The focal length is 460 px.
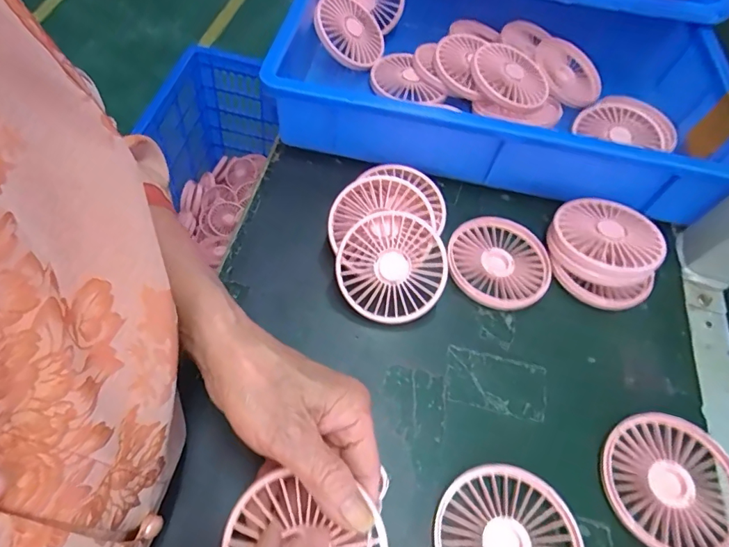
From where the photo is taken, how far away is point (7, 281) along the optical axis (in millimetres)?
165

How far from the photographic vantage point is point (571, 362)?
0.377 m

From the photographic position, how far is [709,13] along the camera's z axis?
51.0 cm

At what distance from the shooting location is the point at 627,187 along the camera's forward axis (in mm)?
412

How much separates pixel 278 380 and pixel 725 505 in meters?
0.310

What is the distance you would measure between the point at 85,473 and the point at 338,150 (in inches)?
13.42

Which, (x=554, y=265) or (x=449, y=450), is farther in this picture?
(x=554, y=265)

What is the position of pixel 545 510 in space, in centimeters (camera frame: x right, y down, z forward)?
(11.7, 15.4, 30.7)

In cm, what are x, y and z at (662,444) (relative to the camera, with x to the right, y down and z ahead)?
(21.1, 12.2, 34.0)

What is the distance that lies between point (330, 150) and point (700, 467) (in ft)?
1.264

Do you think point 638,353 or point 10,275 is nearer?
point 10,275

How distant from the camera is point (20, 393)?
17.0cm

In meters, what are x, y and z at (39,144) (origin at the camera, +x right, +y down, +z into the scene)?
(-0.139, -0.055, 0.189)

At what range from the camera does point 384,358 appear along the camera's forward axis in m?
0.360

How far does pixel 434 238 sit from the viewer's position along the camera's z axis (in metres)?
0.368

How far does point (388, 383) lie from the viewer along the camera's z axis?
0.352 m

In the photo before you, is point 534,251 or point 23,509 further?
point 534,251

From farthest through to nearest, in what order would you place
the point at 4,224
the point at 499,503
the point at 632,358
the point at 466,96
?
the point at 466,96
the point at 632,358
the point at 499,503
the point at 4,224

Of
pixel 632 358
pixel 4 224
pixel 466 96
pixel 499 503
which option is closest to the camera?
pixel 4 224

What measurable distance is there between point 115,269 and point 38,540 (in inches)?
4.39

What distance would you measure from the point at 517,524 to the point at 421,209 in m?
0.238

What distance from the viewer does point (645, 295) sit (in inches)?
16.01

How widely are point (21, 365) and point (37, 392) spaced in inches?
0.49
